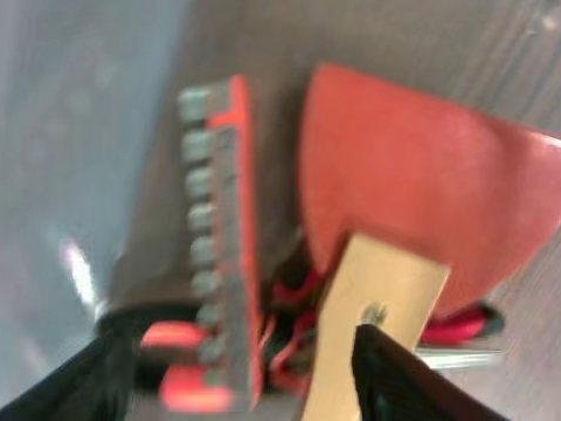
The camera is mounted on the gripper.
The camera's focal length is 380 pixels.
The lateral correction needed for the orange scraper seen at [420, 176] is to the right.
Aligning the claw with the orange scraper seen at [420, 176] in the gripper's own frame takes 2.2 in to the right and 1.2 in up.
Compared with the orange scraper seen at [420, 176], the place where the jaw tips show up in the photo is lower.
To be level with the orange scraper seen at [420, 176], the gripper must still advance 1.6 in.
